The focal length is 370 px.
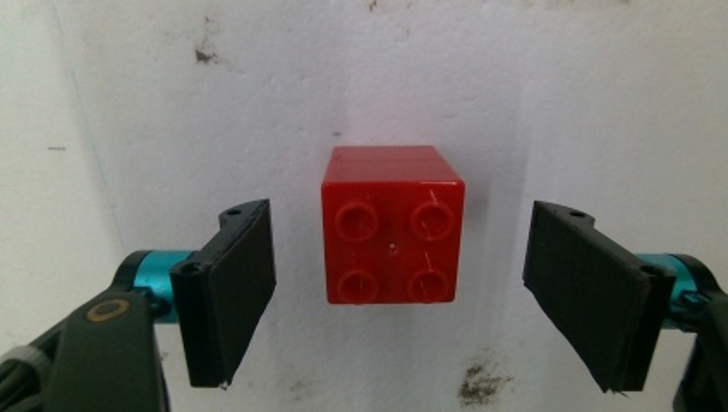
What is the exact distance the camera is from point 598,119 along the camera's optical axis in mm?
115

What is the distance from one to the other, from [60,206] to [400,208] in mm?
115

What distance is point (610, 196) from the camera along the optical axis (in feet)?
0.41

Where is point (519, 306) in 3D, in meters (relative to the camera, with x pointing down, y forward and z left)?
(0.037, 0.139, -0.058)

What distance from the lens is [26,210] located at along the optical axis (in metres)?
0.12

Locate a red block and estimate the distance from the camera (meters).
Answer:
(392, 225), 0.082 meters

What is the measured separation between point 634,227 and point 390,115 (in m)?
0.09

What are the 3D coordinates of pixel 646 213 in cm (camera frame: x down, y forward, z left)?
(0.3, 12.7, -9.7)

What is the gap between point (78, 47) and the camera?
0.343ft

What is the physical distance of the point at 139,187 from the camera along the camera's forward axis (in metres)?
0.12

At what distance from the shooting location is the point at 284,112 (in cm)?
11.2

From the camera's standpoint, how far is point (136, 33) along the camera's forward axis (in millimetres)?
104

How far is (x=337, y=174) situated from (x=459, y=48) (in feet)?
0.18

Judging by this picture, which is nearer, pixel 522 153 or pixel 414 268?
pixel 414 268

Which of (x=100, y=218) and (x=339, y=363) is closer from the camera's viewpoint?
(x=100, y=218)

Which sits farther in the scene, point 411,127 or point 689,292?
point 411,127

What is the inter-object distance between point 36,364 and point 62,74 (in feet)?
0.28

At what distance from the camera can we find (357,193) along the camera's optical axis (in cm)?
8.0
